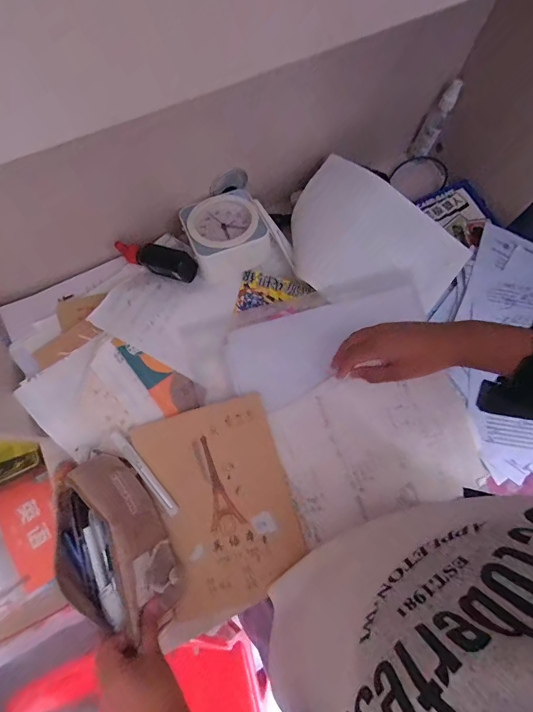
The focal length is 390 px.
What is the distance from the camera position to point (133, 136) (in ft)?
1.886

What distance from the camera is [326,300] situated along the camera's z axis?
0.550 metres

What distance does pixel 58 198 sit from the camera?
22.23 inches

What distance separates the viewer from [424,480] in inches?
19.27

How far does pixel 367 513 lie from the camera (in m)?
0.488

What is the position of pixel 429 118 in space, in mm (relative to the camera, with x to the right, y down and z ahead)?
(269, -393, 637)

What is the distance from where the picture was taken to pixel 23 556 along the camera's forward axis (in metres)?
0.619

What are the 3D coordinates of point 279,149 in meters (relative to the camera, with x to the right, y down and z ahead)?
(0.022, -0.342, 0.637)

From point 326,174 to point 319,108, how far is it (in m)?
0.108

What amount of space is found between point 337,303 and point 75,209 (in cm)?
41.5

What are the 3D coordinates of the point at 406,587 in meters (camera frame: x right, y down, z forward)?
(0.092, 0.152, 0.253)

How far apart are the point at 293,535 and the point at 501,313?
16.74 inches

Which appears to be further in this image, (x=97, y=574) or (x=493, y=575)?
(x=97, y=574)

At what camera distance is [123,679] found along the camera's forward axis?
14.28 inches

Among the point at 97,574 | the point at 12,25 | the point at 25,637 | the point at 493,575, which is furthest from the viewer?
the point at 25,637

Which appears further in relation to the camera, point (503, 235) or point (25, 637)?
point (25, 637)

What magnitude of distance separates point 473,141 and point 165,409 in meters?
0.627

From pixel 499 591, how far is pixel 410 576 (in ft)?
0.199

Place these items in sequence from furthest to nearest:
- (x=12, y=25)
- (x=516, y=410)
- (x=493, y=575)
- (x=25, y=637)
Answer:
(x=25, y=637)
(x=12, y=25)
(x=516, y=410)
(x=493, y=575)

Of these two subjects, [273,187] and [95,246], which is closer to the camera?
[95,246]

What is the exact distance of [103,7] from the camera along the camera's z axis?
50.7cm

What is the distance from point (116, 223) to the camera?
1.999 ft

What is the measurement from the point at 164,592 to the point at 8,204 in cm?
54.8
